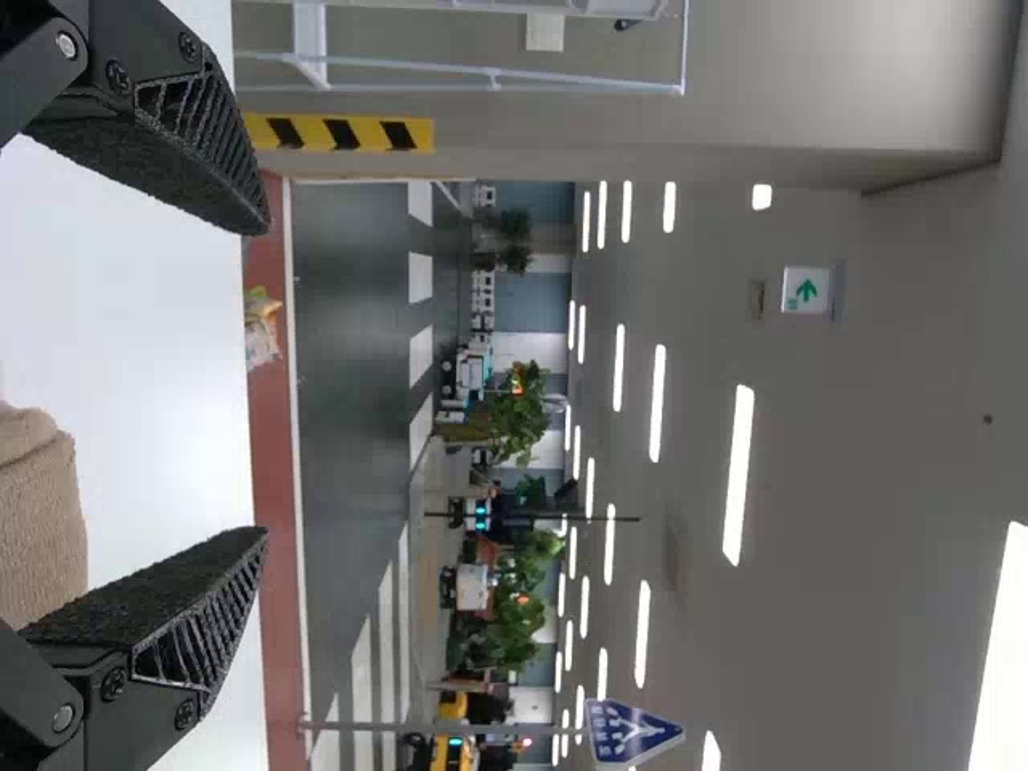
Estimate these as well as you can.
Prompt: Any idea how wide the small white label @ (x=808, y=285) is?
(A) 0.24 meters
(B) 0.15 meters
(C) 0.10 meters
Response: A

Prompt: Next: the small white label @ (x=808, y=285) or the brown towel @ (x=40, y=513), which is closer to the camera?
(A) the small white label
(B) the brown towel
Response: B

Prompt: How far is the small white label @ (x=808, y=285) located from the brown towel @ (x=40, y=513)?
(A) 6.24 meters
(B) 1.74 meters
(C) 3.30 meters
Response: C

